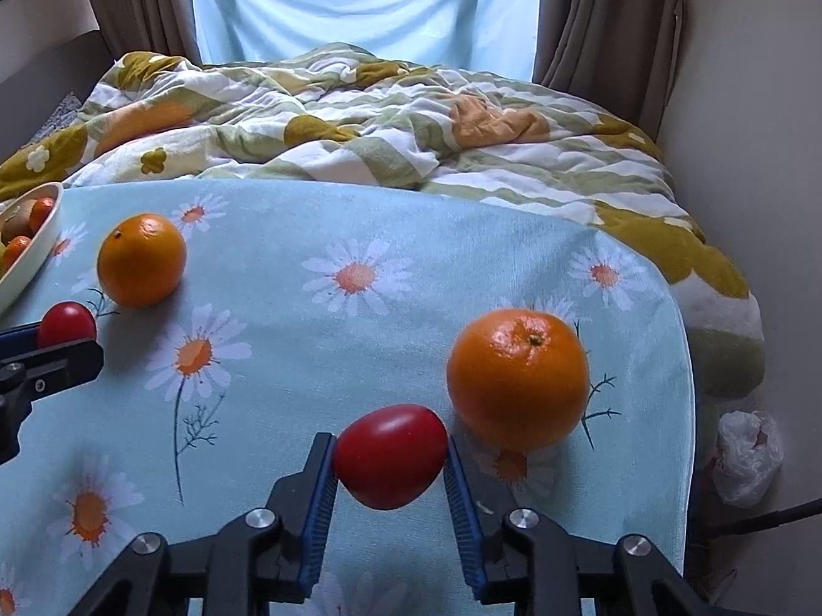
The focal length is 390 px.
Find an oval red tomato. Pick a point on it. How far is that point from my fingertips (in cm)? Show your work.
Where the fingertips would meet: at (390, 455), depth ≈ 12.9 cm
Oval red tomato: at (388, 457), depth ≈ 10.0 cm
Forward = object depth − fingertip depth = 10.0 − 12.9 = -2.9 cm
Right of the fingertips ≈ -0.1 cm
Down from the fingertips ≈ -0.8 cm
Total distance = √(forward² + right² + down²) = √((-2.9)² + (-0.1)² + (-0.8)²) = 3.0 cm
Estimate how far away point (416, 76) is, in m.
0.796
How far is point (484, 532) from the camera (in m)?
0.070
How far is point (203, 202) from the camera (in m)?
0.257
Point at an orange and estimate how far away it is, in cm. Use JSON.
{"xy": [517, 369], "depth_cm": 12.6}
